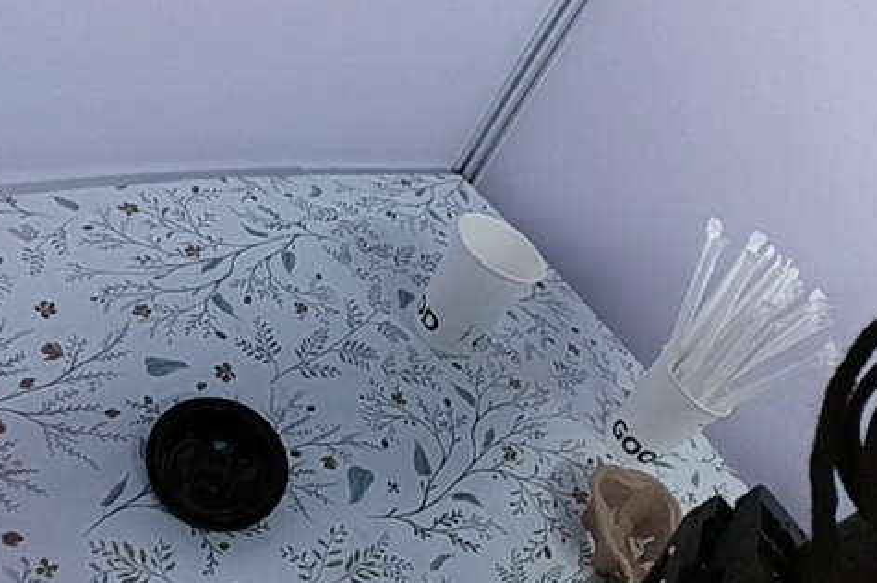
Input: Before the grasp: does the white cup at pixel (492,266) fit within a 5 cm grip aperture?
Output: No
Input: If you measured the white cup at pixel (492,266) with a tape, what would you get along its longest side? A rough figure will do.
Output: At full length, the white cup at pixel (492,266) measures close to 13 cm.
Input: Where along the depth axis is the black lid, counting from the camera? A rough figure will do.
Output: The black lid appears at a camera distance of 38 cm.
